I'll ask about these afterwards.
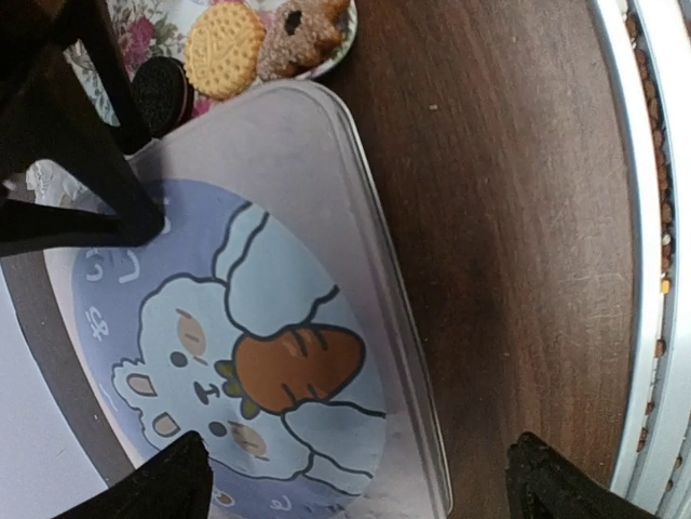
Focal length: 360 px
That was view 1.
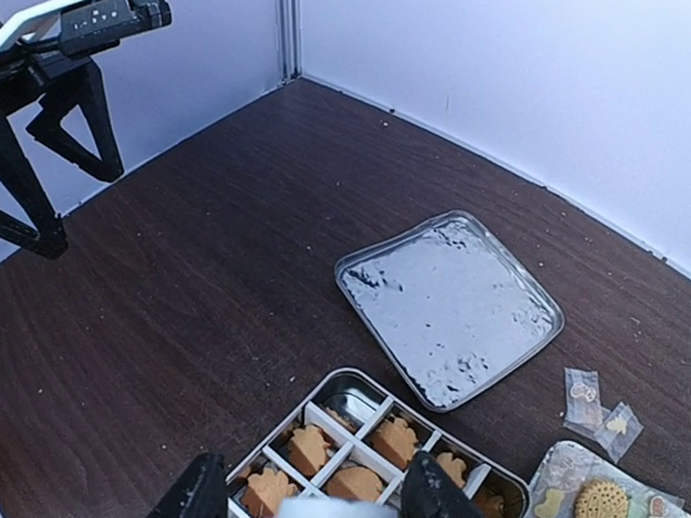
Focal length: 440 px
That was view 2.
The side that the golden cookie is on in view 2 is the right.
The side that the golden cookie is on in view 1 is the left.
